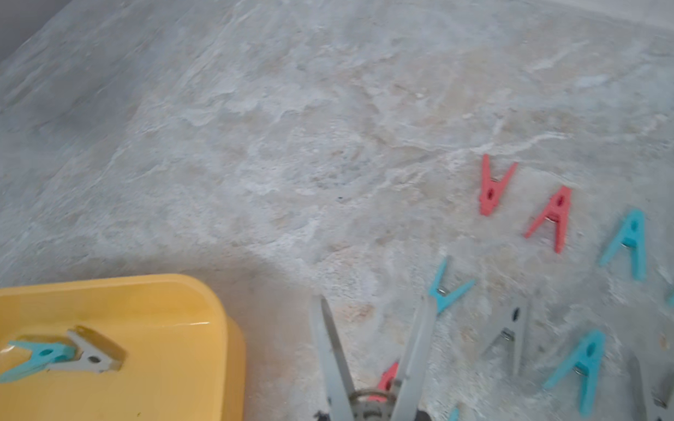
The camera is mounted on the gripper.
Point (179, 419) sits 28.8 centimeters from the camera.
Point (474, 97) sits 37.0 centimeters from the camera.
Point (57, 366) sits 31.5 centimeters from the camera.
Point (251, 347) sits 30.7 centimeters from the camera.
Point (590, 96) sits 34.5 centimeters from the camera.
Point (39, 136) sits 46.7 centimeters from the camera.
